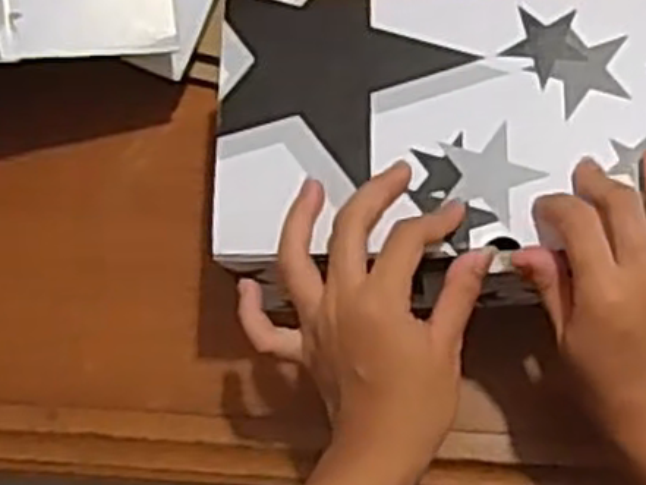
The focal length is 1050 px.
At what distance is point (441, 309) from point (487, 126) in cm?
10.0

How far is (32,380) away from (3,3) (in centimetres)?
20.8

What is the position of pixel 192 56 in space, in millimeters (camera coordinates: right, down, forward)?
(-75, -108, 632)

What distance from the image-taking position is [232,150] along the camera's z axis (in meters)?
0.53

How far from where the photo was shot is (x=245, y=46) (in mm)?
546

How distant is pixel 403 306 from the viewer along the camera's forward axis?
471 millimetres

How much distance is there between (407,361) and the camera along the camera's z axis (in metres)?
0.47

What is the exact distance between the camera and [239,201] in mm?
523

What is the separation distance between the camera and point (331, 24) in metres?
0.55

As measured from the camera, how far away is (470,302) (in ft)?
1.61

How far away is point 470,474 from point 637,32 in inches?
9.89

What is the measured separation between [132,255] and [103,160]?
2.68 inches

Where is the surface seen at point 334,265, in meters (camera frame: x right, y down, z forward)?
(0.006, 0.011, 0.491)

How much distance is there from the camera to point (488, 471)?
0.57m

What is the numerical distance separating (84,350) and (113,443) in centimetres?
5.6

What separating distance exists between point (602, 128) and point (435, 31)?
0.328 feet

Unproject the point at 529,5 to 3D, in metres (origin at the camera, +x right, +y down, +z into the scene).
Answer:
(0.107, -0.122, 0.540)

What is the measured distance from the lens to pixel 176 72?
0.63m
